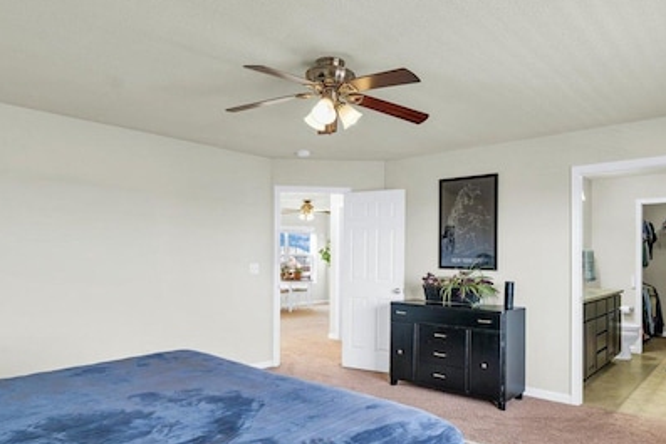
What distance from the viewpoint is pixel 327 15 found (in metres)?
2.29

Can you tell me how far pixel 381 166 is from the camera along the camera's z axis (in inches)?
222

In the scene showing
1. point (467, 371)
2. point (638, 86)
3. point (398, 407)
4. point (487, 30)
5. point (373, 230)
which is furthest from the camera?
point (373, 230)

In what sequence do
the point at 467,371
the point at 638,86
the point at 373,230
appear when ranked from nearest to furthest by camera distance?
the point at 638,86 < the point at 467,371 < the point at 373,230

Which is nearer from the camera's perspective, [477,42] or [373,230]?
[477,42]

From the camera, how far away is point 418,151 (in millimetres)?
5076

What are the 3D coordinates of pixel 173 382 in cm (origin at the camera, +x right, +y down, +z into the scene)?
(-77, 79, 229)

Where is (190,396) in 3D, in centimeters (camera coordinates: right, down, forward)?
(-63, 78, 207)

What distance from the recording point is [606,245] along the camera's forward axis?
20.8ft

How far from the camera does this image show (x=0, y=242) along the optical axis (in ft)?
12.1

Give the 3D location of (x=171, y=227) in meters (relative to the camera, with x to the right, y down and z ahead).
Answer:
(-1.56, 0.07, 4.69)

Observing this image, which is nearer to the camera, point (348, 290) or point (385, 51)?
point (385, 51)

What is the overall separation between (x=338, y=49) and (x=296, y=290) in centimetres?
914

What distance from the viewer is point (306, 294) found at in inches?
460

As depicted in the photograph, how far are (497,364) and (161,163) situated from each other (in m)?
3.63

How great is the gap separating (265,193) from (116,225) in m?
1.71

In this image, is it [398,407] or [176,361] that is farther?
[176,361]

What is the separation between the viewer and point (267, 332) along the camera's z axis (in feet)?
17.8

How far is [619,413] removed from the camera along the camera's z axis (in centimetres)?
370

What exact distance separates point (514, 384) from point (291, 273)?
777 centimetres

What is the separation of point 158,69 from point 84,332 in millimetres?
2363

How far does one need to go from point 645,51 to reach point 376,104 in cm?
152

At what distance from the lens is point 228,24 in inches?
94.5
